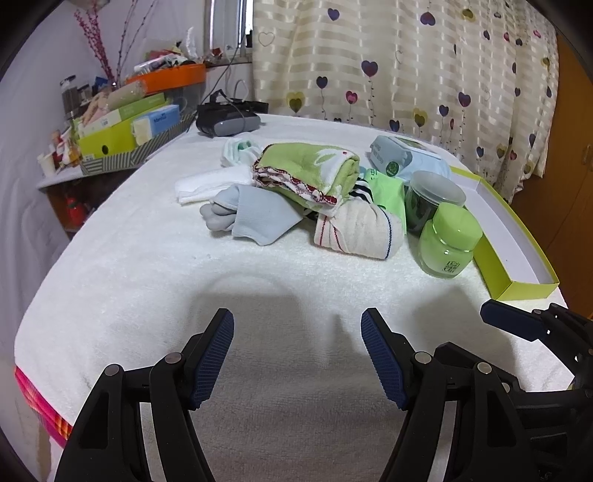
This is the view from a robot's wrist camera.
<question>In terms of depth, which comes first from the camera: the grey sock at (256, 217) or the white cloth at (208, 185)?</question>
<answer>The grey sock</answer>
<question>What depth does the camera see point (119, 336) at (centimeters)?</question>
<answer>Approximately 13.2 cm</answer>
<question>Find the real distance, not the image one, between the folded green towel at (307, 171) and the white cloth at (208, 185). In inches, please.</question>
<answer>Approximately 5.4 in</answer>
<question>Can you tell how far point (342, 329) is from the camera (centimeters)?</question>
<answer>Approximately 15.7 cm</answer>
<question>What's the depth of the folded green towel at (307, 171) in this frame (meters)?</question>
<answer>Approximately 0.181 m</answer>
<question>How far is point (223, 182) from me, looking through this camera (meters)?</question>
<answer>Approximately 0.260 m</answer>
